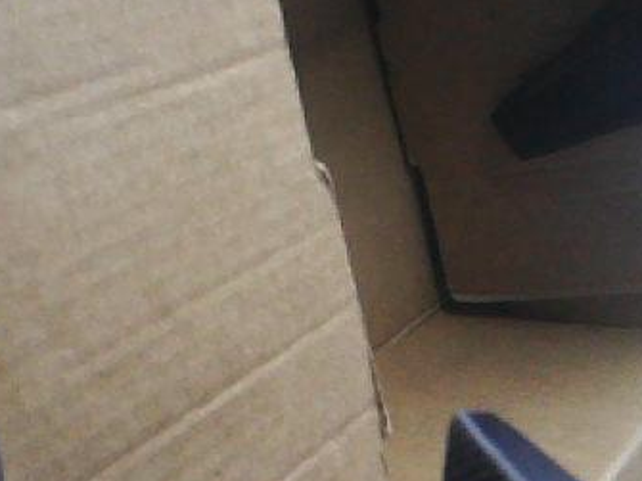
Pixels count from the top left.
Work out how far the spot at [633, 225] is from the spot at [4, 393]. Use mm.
309 mm

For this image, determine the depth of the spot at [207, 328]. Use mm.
158 mm

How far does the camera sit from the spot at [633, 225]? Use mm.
389 mm

